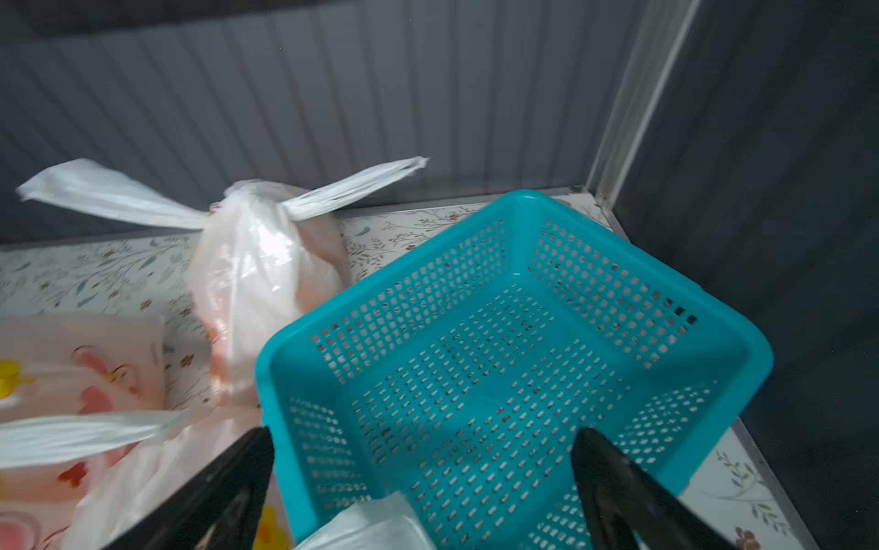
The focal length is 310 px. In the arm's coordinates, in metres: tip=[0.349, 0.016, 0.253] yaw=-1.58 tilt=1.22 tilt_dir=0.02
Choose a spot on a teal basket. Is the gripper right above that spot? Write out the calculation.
Teal basket: at (526, 331)
Spot straight below the gripper: (448, 532)
Gap right in the image ≈ 0.102 m
Gap up in the image ≈ 0.178 m
Image right, in the arm's axes = (cos(yaw), sin(yaw)) = (cos(-1.58), sin(-1.58)) = (-0.009, -1.000)
Image up, in the arm's axes = (-sin(yaw), cos(yaw)) = (1.000, -0.009)
Move = gap right · image right + gap up · image up = 0.102 · (-0.009, -1.000) + 0.178 · (1.000, -0.009) = (0.177, -0.104) m
New position = tip + move = (0.349, 0.016) + (0.177, -0.104) = (0.526, -0.088) m
Length of the move = √(0.177² + (-0.104)²) = 0.205 m
Lined up (within 0.02 m)? 0.205 ≥ 0.02, so no
